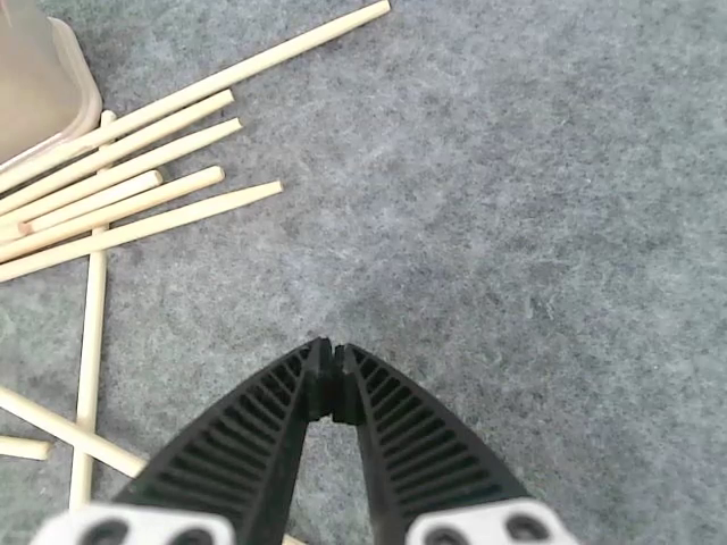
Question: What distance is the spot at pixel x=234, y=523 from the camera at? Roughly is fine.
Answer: 8 centimetres

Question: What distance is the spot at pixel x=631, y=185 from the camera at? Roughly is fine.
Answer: 16 centimetres

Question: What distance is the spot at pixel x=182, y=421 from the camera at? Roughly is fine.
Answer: 16 centimetres

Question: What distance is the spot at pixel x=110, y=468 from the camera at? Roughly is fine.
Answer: 16 centimetres

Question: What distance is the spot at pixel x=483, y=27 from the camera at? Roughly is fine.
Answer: 19 centimetres

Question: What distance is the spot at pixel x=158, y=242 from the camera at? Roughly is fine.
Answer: 18 centimetres

